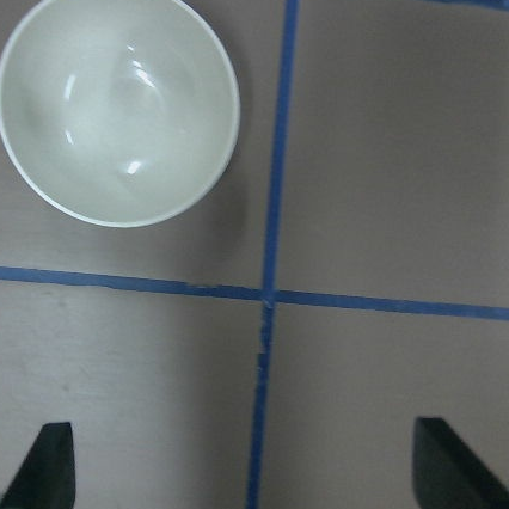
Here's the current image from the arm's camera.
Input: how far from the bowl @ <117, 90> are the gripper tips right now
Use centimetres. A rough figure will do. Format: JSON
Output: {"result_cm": 30}
